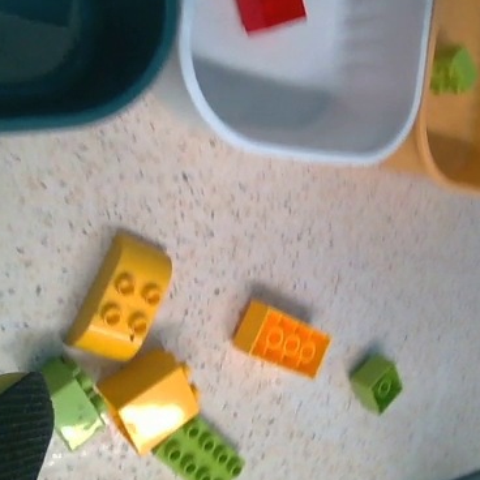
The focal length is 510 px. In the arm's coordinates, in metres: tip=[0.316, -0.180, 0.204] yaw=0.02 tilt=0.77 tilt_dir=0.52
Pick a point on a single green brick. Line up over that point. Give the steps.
Single green brick: pixel (454, 69)
Spot straight below the gripper: (20, 244)
Gap right in the image ≈ 0.295 m
Gap up in the image ≈ 0.104 m
Image right, in the arm's axes = (cos(yaw), sin(yaw)) = (cos(0.02), sin(0.02)) = (1.000, 0.020)
Image up, in the arm's axes = (-sin(yaw), cos(yaw)) = (-0.020, 1.000)
Move = gap right · image right + gap up · image up = 0.295 · (1.000, 0.020) + 0.104 · (-0.020, 1.000) = (0.293, 0.110) m
Goal = tip + move = (0.316, -0.180) + (0.293, 0.110) = (0.609, -0.070) m
Distance to move = √(0.293² + 0.110²) = 0.313 m
Already lined up (within 0.02 m)? 0.313 ≥ 0.02, so no
